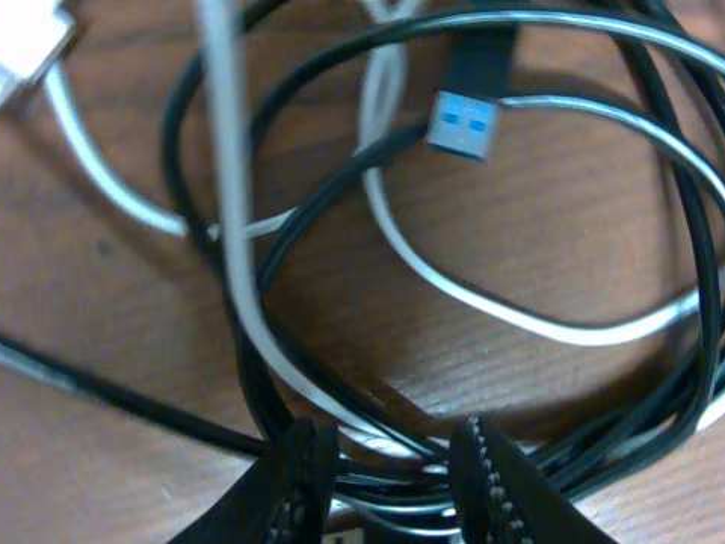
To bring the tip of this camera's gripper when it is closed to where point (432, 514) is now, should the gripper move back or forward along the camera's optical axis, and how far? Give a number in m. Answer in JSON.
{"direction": "forward", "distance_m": 0.025}

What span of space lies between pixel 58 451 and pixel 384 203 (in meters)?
0.098

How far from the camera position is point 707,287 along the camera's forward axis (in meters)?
0.119

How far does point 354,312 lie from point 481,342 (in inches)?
1.31

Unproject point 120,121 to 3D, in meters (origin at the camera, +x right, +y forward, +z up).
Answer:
(-0.057, 0.118, 0.035)

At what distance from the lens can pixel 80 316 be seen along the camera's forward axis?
0.394ft

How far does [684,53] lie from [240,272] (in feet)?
0.383

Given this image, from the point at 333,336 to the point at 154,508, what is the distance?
2.39 inches

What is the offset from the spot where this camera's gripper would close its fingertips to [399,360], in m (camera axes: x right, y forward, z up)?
(0.004, 0.028, 0.012)

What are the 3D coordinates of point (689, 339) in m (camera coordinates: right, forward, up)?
(0.088, 0.125, -0.018)

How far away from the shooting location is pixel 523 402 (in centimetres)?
12.5

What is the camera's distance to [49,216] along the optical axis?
0.390 feet

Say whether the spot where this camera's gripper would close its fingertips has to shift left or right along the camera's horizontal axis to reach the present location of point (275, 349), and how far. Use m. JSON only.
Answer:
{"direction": "left", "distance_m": 0.025}

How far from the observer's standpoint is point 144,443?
0.400ft

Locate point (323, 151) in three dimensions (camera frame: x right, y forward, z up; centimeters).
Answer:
(-0.9, 12.0, 2.9)

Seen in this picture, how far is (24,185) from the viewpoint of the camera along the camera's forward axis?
118 mm

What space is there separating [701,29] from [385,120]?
0.087 m

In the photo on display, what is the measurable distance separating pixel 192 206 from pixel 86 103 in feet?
0.111

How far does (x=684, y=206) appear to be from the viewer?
12.2 centimetres

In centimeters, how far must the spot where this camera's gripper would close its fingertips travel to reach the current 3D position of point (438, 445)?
3.1

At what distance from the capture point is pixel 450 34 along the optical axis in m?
0.119

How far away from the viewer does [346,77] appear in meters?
0.119
